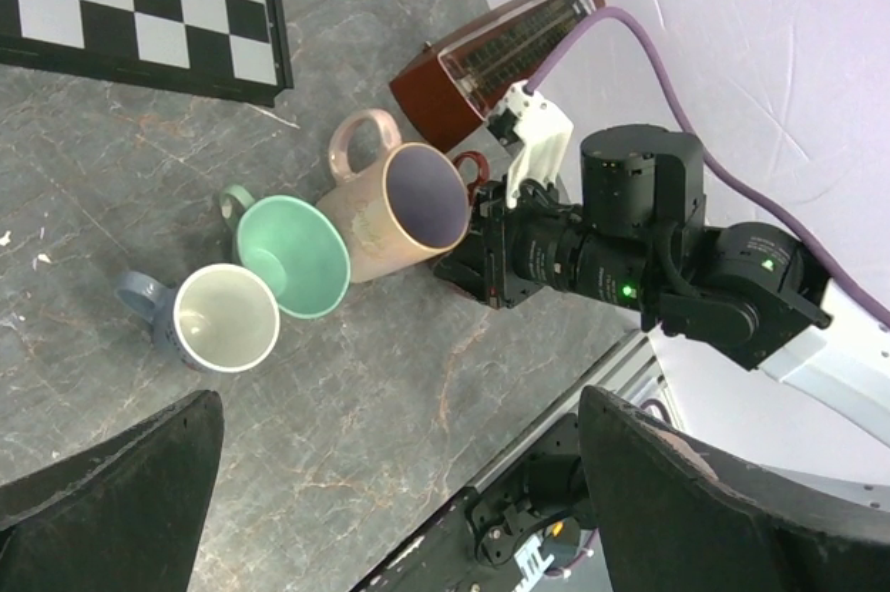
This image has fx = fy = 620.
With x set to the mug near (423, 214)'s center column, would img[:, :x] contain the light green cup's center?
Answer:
yes
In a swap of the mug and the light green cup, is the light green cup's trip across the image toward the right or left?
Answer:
right
